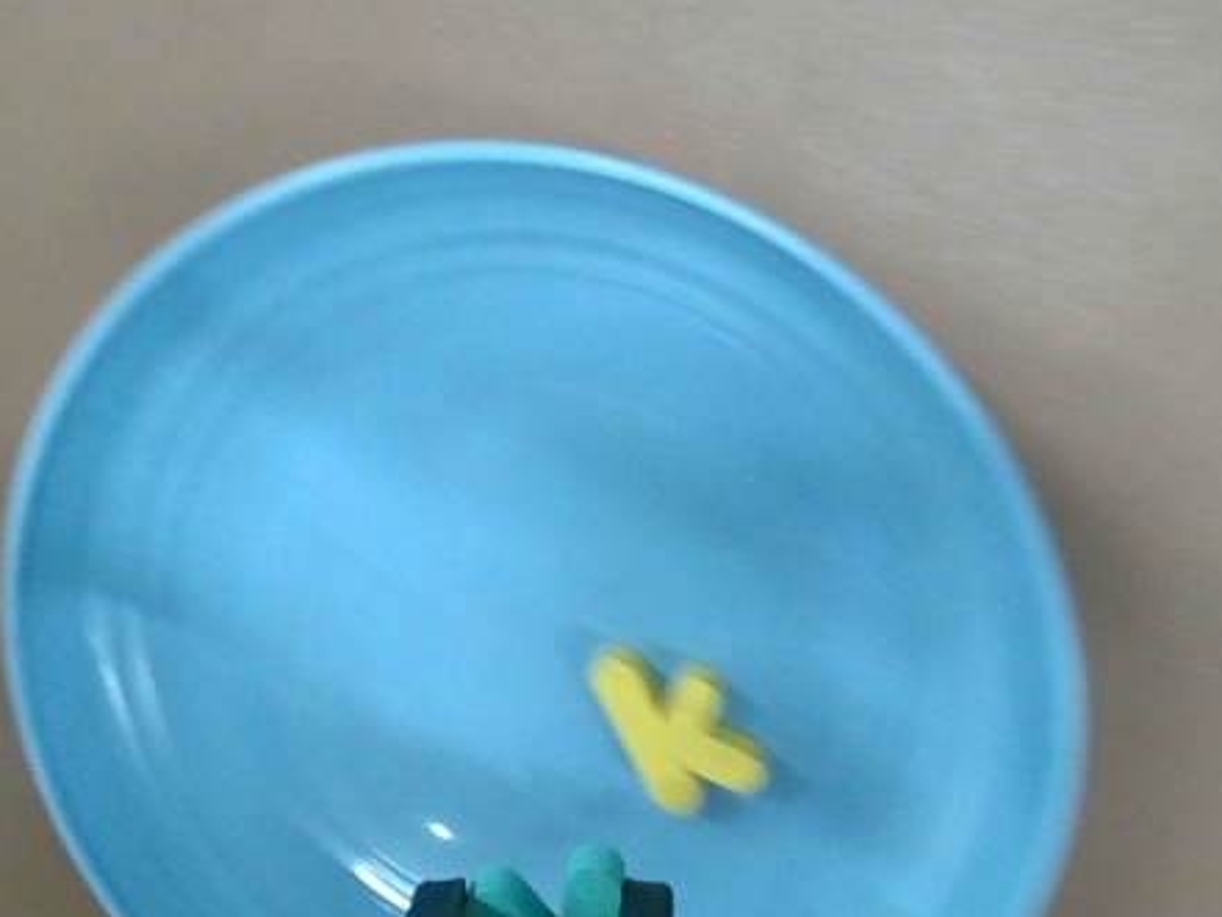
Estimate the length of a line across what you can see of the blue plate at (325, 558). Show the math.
Physical size ≈ 18.8 cm
Opposite edges: (3, 583), (1069, 610)
Size in pixels = sqrt((1069 - 3)^2 + (610 - 583)^2) = 1066 px
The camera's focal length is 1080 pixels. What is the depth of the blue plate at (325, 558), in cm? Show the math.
Depth = focal length * physical size / size in pixels = 1080 * 18.8 / 1066 = 19.0 cm
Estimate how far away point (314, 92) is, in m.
0.193
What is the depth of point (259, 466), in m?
0.203
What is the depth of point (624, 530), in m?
0.197
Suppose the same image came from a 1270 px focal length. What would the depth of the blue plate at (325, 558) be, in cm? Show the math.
Depth = focal length * physical size / size in pixels = 1270 * 18.8 / 1066 = 22.4 cm
